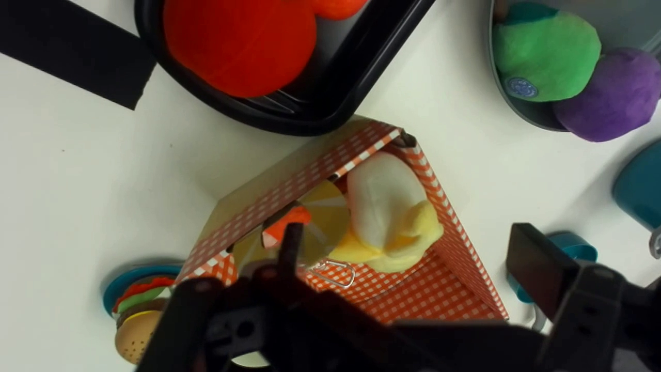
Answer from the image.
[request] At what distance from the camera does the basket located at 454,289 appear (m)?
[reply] 0.398 metres.
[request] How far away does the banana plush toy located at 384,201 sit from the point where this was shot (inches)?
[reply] 8.5 inches.
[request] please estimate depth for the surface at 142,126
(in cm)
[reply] 27.8 centimetres.
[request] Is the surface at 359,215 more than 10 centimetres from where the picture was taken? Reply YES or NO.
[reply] YES.
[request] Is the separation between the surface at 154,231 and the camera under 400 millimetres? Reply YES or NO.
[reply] YES.
